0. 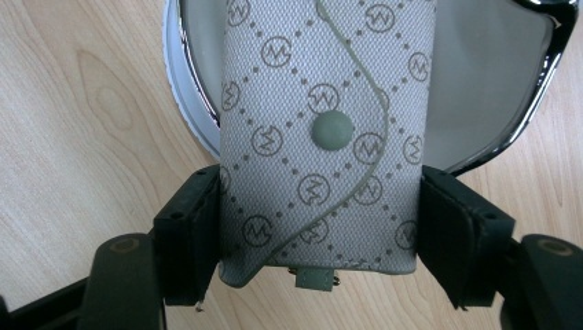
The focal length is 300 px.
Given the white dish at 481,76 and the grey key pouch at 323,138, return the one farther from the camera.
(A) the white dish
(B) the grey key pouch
A

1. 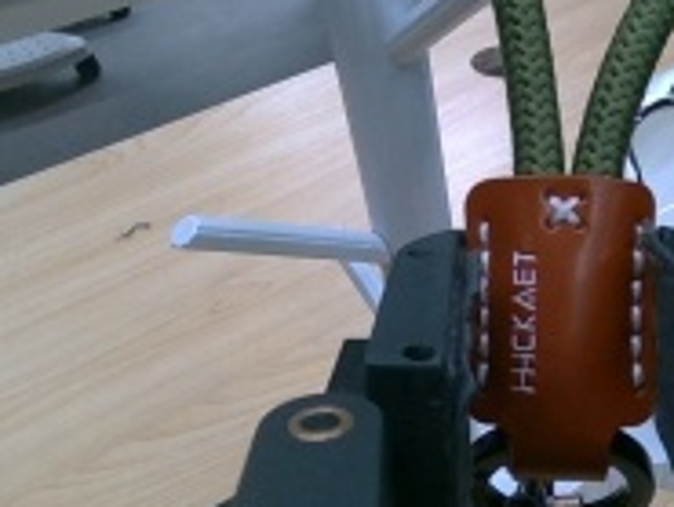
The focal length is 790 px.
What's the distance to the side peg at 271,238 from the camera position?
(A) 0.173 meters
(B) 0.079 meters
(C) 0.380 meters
A

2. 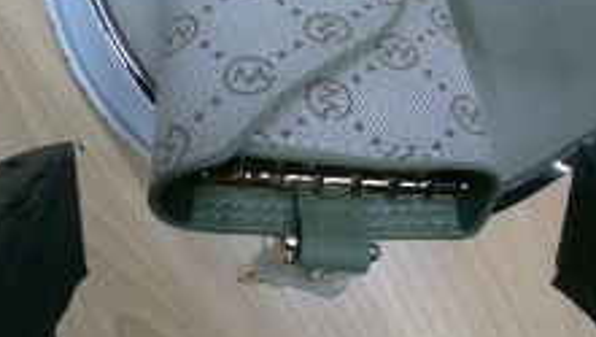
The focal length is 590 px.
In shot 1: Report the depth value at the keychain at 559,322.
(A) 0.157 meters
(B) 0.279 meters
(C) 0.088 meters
C

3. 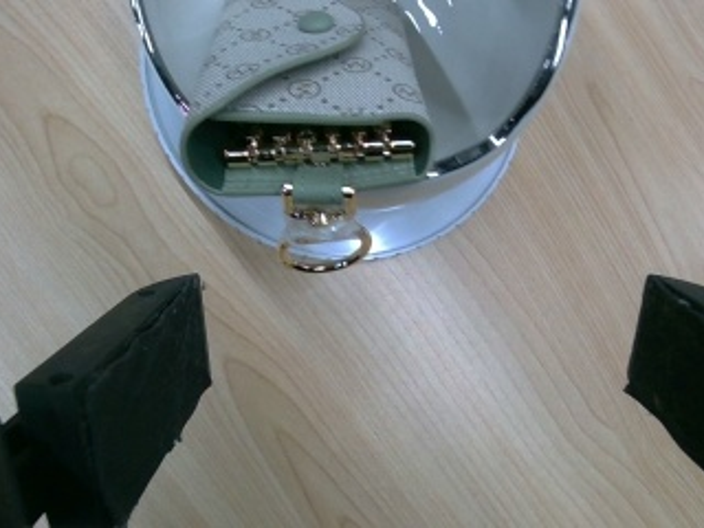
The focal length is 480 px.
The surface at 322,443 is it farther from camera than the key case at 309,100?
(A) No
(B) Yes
B

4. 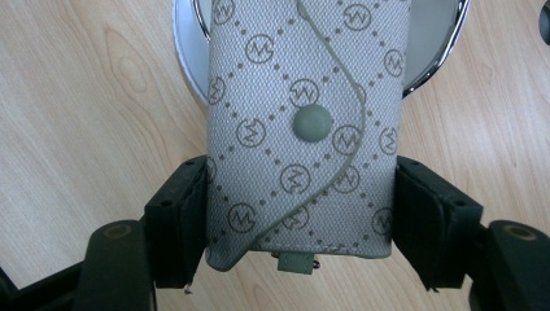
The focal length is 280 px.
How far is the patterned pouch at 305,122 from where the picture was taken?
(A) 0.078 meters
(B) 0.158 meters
A

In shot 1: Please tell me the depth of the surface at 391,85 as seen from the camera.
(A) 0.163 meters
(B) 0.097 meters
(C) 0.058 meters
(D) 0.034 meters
A

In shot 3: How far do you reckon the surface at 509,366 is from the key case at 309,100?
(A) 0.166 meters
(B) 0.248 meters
A

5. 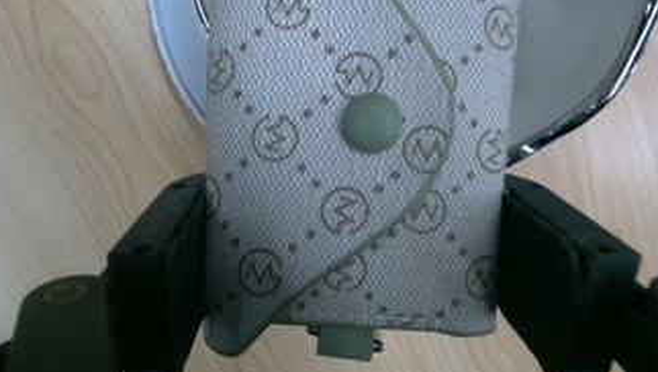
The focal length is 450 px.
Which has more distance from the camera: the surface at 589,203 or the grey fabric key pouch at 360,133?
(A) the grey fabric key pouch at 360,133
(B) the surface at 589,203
B

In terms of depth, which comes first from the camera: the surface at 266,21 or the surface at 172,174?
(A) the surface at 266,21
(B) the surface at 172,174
A

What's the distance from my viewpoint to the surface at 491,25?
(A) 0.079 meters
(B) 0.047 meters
A

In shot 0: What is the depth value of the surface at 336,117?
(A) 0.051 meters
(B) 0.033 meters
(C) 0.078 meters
C

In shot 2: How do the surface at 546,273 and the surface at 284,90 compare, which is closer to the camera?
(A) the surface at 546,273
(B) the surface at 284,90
B

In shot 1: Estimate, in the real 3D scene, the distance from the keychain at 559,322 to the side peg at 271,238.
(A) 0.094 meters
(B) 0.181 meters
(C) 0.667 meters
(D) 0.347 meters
A

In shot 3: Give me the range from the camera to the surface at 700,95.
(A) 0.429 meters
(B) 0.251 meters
B

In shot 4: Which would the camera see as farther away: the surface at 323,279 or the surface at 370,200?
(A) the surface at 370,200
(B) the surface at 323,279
B

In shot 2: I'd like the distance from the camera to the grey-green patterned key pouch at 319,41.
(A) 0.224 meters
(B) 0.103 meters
B

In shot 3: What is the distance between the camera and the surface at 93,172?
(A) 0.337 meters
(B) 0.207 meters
B

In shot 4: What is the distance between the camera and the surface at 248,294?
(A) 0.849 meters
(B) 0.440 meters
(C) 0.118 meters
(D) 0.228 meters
D

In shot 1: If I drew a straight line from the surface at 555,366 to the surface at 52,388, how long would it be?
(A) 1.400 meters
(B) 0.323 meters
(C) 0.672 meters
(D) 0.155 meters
B

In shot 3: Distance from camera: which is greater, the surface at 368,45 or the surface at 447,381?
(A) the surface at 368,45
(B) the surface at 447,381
B

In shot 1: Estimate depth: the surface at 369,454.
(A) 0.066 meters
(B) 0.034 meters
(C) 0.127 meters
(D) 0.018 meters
A

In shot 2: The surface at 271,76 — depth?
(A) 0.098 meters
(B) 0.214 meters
A

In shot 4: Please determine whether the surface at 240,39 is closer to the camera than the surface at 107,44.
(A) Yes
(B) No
A

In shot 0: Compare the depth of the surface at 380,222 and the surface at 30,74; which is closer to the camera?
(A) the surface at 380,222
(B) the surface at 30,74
A

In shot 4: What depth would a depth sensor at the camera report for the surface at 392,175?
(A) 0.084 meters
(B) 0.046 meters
A

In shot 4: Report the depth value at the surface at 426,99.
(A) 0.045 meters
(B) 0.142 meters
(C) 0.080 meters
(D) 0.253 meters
D

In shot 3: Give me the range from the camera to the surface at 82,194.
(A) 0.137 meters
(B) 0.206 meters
B

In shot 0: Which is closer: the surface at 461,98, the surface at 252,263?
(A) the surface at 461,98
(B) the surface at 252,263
B

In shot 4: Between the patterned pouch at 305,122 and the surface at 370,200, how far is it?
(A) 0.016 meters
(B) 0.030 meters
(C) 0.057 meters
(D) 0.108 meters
B

